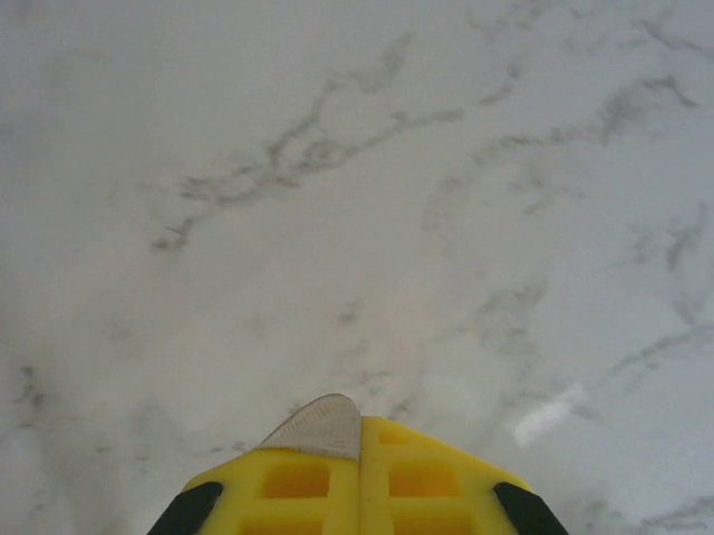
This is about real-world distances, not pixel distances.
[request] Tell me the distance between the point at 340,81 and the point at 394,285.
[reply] About 6.1 cm.
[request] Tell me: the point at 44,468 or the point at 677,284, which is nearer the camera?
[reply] It's the point at 677,284.
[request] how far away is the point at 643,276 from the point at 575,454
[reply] 5.9 cm or so.
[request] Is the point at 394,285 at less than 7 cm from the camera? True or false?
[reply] false
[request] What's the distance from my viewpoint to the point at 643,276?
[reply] 12.7 cm or so.
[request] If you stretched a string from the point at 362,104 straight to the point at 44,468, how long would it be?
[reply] About 16.5 cm, straight-line.
